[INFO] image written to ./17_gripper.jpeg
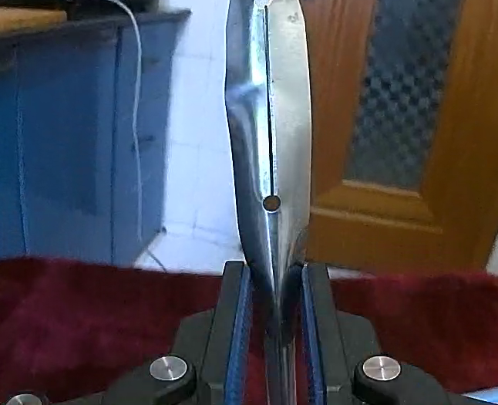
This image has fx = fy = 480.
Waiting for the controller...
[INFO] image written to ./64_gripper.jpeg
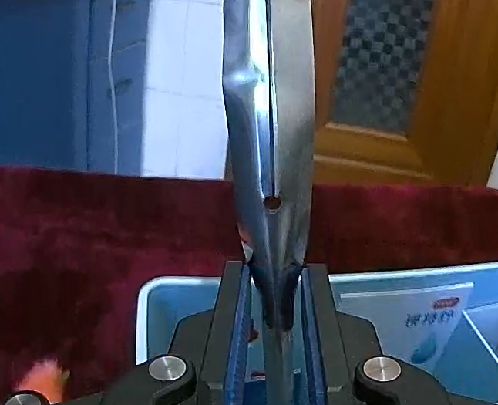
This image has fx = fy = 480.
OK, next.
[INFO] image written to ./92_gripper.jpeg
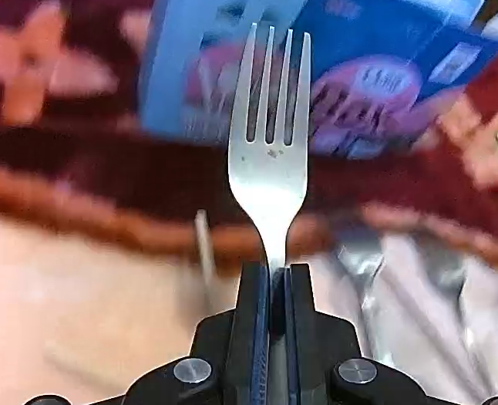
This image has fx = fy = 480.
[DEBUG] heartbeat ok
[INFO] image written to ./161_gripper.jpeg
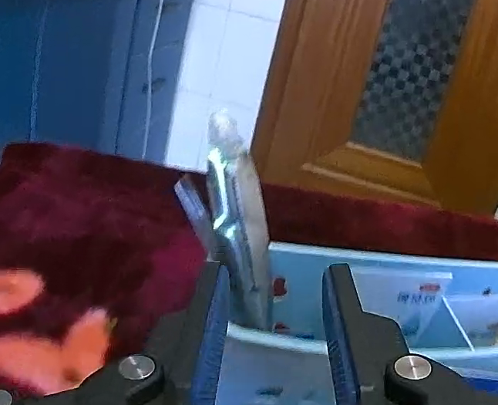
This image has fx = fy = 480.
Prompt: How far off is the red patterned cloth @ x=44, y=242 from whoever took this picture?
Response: 0.34 m

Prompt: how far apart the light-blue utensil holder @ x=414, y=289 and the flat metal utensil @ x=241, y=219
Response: 0.10 m

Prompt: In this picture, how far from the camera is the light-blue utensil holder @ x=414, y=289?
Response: 0.23 m

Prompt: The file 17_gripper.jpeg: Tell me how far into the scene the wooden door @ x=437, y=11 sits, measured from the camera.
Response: 1.22 m

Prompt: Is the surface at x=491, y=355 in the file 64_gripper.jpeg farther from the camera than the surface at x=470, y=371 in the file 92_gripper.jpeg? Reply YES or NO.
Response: NO

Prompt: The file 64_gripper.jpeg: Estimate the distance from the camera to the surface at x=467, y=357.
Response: 0.18 m

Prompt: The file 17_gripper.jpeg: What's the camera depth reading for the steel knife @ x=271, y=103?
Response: 0.12 m

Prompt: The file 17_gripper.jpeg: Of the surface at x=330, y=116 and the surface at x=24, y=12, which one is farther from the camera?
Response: The surface at x=330, y=116

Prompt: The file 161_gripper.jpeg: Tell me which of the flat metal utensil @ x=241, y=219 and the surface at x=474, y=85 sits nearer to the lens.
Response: The flat metal utensil @ x=241, y=219

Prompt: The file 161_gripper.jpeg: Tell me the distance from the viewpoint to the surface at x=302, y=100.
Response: 1.45 m

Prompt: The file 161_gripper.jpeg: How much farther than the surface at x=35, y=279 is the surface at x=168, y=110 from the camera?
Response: 1.25 m

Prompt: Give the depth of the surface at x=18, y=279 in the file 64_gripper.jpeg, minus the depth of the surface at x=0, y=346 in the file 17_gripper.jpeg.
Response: -0.06 m

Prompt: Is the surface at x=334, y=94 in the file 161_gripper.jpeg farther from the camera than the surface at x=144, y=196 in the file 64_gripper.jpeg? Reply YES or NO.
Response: YES

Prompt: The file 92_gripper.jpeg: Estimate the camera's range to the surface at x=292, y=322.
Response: 0.10 m

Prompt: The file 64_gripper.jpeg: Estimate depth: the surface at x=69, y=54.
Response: 0.95 m

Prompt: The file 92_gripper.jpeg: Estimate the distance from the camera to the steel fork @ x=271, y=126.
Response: 0.13 m

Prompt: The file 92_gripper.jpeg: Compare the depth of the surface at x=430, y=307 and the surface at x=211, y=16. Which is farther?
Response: The surface at x=430, y=307

